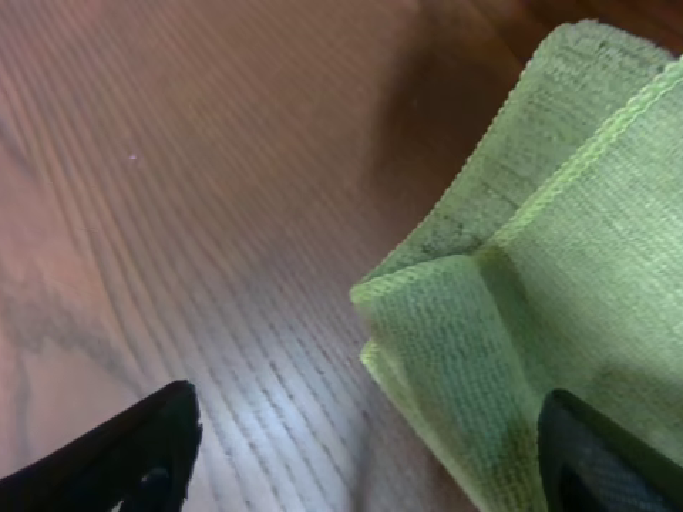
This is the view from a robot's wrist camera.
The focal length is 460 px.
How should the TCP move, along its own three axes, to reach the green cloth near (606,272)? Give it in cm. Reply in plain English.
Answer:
It's 6 cm to the right, 2 cm up and 3 cm forward.
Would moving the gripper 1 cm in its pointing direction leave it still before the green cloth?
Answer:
Yes.
